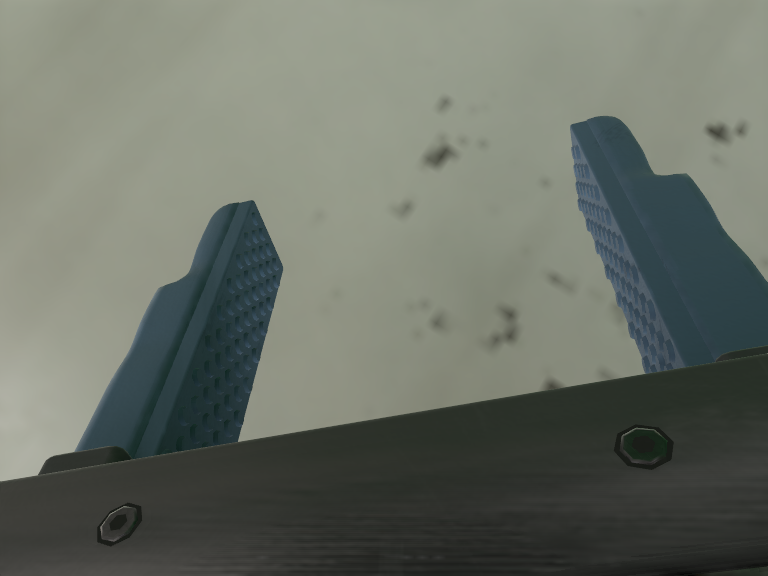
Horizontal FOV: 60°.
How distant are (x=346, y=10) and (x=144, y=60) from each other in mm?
92

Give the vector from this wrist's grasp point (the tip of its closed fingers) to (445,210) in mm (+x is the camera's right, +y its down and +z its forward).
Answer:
(19, -13, 135)

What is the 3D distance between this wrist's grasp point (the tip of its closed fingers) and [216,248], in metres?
0.045

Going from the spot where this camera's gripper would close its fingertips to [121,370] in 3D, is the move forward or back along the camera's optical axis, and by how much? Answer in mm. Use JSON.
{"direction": "back", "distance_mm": 40}

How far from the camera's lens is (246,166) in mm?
281

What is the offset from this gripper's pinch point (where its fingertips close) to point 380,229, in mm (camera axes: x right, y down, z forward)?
(-9, -5, 129)

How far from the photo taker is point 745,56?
324 mm

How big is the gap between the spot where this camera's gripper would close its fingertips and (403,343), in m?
0.125

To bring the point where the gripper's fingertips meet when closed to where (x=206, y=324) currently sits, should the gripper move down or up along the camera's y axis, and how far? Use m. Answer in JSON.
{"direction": "down", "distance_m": 0.026}

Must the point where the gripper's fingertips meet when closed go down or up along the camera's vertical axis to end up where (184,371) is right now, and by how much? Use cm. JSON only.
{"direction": "down", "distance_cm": 3.3}

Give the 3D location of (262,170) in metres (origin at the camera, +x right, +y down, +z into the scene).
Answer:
(-0.051, -0.049, 0.281)

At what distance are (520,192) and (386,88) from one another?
2.96 inches

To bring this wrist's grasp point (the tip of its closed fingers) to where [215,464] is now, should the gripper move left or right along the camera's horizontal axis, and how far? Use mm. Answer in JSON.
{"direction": "left", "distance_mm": 25}

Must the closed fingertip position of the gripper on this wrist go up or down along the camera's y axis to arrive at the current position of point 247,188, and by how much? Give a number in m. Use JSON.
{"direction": "up", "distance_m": 0.022}

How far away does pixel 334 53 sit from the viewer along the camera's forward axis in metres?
0.300

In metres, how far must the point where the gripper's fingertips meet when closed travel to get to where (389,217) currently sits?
0.131

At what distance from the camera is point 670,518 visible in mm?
52

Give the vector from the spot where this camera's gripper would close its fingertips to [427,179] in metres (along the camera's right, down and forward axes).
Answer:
(0.012, -0.027, 0.137)

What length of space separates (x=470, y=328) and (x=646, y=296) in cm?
17.9

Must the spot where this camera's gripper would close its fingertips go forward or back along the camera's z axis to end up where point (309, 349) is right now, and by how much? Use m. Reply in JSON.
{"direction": "forward", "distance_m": 0.113}
